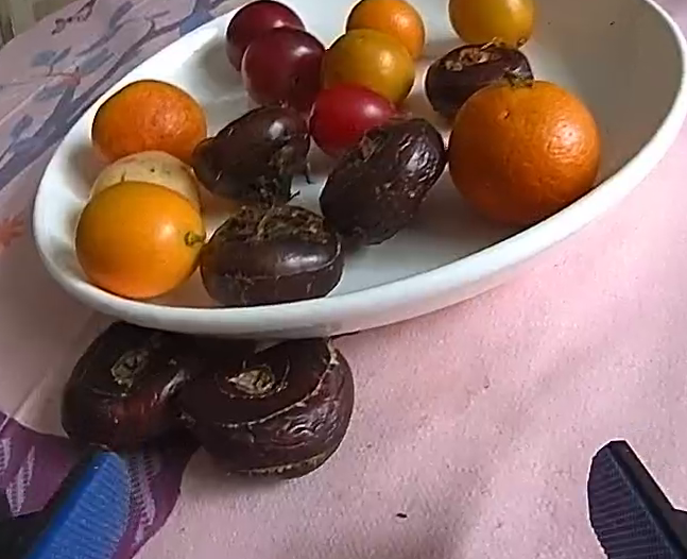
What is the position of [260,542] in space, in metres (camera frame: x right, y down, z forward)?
(-0.020, 0.064, 0.149)

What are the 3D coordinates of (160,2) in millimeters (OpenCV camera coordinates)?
(-158, -236, 511)

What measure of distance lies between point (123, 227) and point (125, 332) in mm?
33

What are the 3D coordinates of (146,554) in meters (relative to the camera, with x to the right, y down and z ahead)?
(-0.052, 0.071, 0.155)

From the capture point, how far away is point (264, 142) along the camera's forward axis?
0.211 metres

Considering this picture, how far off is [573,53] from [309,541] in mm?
217

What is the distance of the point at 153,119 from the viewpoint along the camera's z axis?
235 millimetres

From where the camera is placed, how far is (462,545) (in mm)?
134

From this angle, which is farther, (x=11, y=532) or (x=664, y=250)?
(x=664, y=250)

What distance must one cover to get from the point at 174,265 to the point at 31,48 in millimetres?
513

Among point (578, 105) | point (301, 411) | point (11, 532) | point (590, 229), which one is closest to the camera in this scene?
point (11, 532)

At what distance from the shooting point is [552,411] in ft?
0.499

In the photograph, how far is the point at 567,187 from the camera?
0.167m

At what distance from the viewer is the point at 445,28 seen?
300 millimetres

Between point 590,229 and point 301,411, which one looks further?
point 590,229

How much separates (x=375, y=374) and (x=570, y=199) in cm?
7.2

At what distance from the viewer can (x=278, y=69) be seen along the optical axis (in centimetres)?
26.2

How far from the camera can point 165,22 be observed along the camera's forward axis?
46.7cm

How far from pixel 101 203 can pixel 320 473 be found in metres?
0.099

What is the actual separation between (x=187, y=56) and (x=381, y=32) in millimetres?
112

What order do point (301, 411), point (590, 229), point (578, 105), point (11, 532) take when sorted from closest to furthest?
1. point (11, 532)
2. point (301, 411)
3. point (578, 105)
4. point (590, 229)

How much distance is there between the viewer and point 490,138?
0.170 m
